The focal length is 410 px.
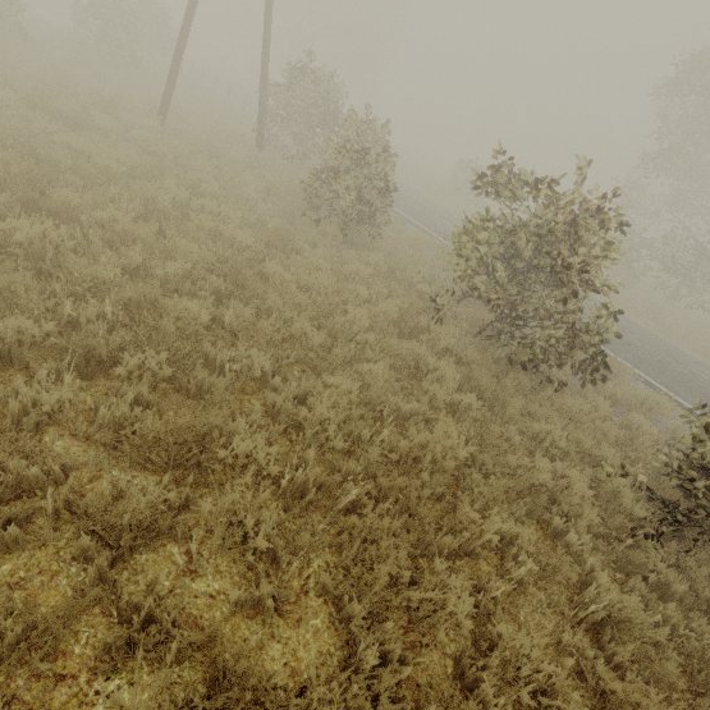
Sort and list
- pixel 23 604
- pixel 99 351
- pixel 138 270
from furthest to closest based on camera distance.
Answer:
pixel 138 270 → pixel 99 351 → pixel 23 604

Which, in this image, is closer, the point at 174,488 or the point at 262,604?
the point at 262,604

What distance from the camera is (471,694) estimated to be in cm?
314

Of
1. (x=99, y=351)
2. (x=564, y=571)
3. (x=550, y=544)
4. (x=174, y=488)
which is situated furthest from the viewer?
(x=550, y=544)

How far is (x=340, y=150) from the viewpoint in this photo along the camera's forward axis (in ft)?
31.3

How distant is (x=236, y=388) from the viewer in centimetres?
484

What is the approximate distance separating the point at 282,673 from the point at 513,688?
1710 mm

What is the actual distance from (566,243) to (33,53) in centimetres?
1930

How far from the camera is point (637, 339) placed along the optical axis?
44.1ft

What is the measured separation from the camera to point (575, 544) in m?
4.66

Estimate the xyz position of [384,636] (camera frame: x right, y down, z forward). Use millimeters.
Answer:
(207, 2016, 2973)

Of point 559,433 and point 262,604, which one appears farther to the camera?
point 559,433

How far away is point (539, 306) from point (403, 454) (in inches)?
158

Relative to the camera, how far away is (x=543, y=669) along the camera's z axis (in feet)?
10.2

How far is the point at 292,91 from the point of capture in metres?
14.6

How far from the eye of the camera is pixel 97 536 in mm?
2772

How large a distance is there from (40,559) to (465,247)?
272 inches

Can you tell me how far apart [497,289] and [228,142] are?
12.0m

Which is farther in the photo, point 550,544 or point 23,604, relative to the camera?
point 550,544

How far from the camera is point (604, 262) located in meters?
6.35

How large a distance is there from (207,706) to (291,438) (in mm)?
2578

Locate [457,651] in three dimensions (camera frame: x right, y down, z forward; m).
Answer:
(0.82, 2.40, 3.37)

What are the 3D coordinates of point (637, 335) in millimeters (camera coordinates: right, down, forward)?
(9367, -649, 13882)
